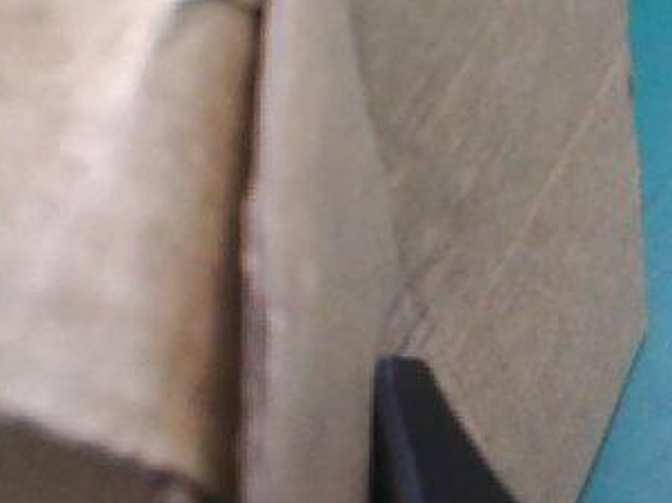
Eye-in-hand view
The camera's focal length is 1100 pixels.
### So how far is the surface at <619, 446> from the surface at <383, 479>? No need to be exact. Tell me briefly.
About 14 cm.

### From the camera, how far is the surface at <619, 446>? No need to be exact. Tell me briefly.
Roughly 23 cm.

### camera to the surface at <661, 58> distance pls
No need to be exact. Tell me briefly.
Looks like 26 cm.

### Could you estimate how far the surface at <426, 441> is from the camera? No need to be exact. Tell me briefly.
It's roughly 10 cm from the lens.

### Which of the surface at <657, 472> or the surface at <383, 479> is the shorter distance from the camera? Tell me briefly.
That's the surface at <383, 479>.

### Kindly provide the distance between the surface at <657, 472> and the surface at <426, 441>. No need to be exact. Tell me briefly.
Around 14 cm, point to point.

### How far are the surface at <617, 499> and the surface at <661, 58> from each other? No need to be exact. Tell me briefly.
approx 10 cm

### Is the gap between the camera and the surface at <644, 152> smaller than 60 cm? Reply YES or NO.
YES

